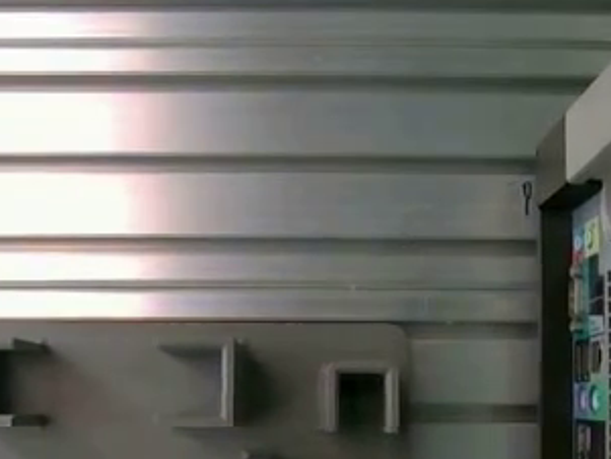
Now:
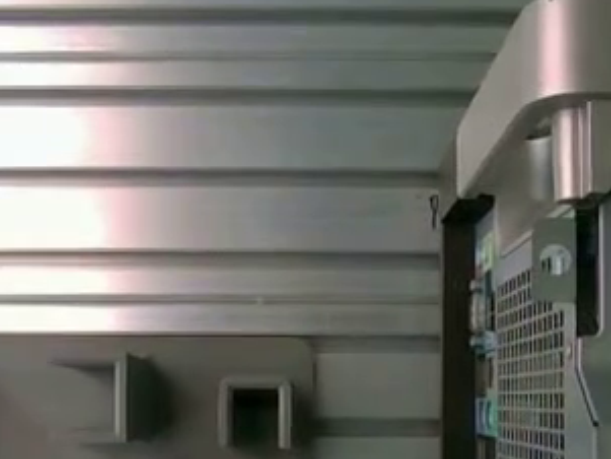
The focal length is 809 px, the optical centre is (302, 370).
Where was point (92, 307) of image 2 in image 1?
[185, 293]
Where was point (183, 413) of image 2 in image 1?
[279, 399]
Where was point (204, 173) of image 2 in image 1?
[297, 160]
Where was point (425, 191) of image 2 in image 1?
[518, 178]
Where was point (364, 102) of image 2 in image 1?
[456, 89]
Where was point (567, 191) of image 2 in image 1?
out of view
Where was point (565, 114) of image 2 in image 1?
out of view
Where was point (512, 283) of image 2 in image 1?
out of view
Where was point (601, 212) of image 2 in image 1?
out of view
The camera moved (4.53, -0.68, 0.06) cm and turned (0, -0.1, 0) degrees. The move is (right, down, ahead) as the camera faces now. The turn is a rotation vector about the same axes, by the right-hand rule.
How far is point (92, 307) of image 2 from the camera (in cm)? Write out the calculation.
Match in image 1: (185, 293)
Lens distortion: small
Without the rotation = (185, 293) rotated by (0, 0.1, 0) degrees = (186, 293)
Shift in x = 186 - 92 = 94 px
Pixels from centre = 186 - 302 = -116 px
Depth = (focal length * move right - pixels from centre * move ahead) / shift = (809 * 4.53 - (-116) * 0.06) / 94 = (3664.77 - (-6.96)) / 94 = 3671.73 / 94 = 39.1 cm
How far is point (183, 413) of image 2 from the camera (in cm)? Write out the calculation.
Match in image 1: (279, 399)
Lens distortion: small
Without the rotation = (279, 399) rotated by (0, 0.1, 0) degrees = (280, 399)
Shift in x = 280 - 183 = 97 px
Pixels from centre = 280 - 302 = -22 px
Depth = (focal length * move right - pixels from centre * move ahead) / shift = (809 * 4.53 - (-22) * 0.06) / 97 = (3664.77 - (-1.32)) / 97 = 3666.09 / 97 = 37.8 cm
